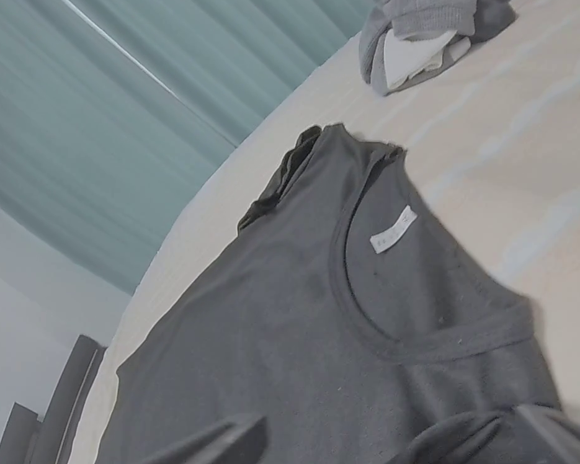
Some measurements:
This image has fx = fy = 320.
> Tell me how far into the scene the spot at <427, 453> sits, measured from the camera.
Around 8.4 centimeters
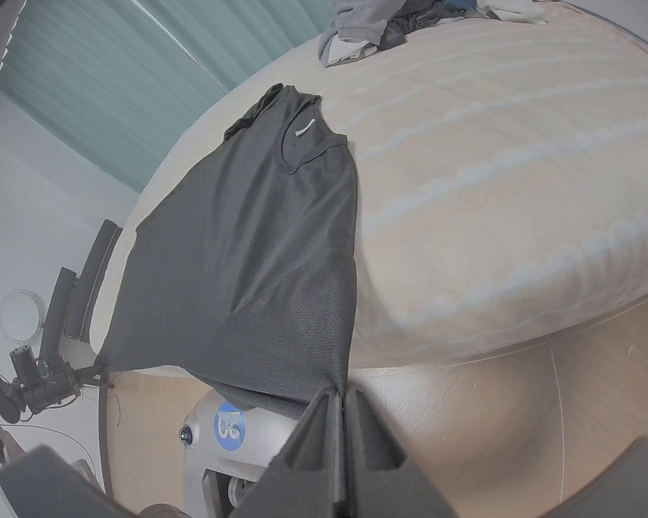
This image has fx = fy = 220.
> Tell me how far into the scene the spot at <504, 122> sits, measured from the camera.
Around 12.4 centimeters
